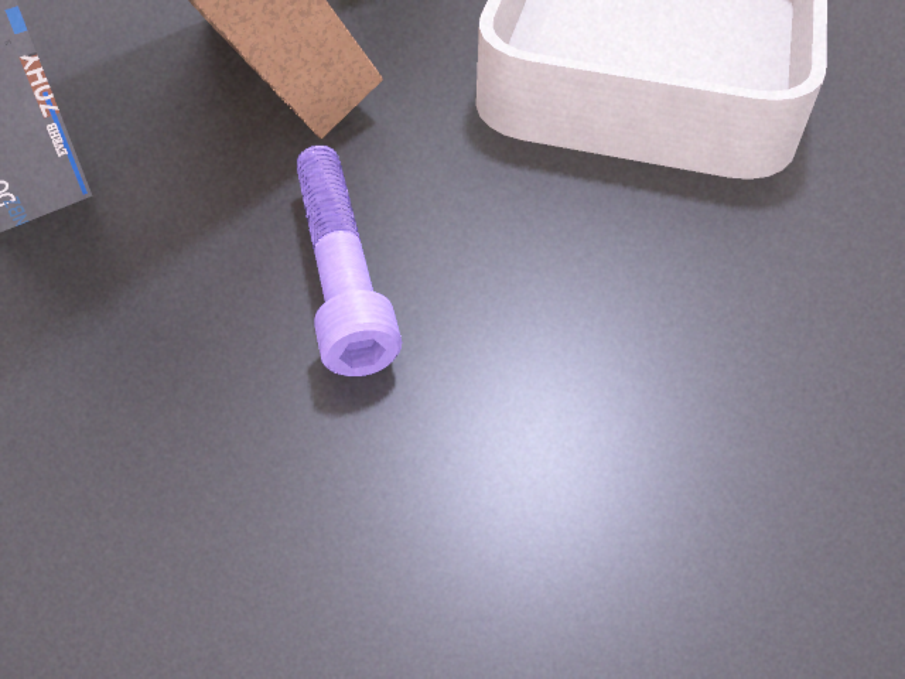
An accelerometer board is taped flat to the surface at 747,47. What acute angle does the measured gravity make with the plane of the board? 90 deg
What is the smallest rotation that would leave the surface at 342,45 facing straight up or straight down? 90 deg
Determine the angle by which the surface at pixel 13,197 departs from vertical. 0 deg
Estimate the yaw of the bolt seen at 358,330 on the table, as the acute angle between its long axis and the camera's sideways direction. 76 deg
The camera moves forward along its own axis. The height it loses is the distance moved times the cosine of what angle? 39 deg
